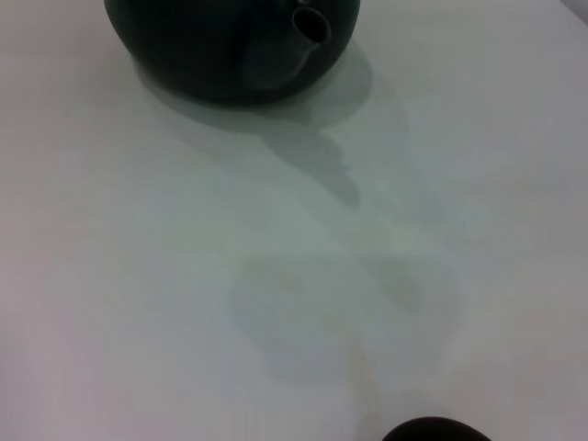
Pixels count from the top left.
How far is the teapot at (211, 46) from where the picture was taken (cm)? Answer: around 24.9 cm
